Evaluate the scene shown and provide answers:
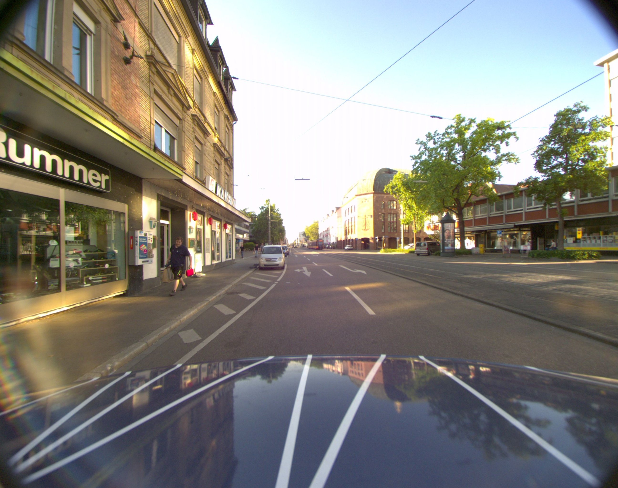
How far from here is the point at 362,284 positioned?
28.9 feet

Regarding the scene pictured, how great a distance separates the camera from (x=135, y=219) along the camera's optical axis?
21.9 feet

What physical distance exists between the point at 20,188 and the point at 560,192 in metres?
32.4

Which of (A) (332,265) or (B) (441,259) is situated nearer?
(A) (332,265)

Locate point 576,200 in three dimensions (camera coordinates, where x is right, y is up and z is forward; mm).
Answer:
(26292, 4550, 21460)

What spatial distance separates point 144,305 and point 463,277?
12.0 metres

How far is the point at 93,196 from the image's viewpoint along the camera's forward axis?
5.16 metres

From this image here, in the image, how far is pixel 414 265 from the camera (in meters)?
15.2

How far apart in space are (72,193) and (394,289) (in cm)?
913

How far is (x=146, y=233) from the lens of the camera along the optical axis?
7380mm

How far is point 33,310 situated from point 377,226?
62.1 m

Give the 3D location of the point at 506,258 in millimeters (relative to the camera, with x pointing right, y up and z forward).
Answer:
(20454, -1262, 22637)

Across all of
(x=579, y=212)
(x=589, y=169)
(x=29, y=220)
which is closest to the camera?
(x=29, y=220)

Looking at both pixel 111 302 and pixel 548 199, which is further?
pixel 548 199

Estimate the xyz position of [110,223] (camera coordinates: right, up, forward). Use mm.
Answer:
(-5741, 652, 6234)

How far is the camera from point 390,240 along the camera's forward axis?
64.8m

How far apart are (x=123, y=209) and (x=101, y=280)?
6.87 ft

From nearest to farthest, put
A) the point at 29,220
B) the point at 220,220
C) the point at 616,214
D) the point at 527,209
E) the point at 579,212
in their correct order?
1. the point at 29,220
2. the point at 220,220
3. the point at 616,214
4. the point at 579,212
5. the point at 527,209

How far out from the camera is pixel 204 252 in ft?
40.3

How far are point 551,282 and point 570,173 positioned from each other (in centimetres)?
1890

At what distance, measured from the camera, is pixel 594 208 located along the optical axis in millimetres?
20222

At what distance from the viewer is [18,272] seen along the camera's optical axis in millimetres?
5721

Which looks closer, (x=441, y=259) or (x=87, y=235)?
(x=87, y=235)
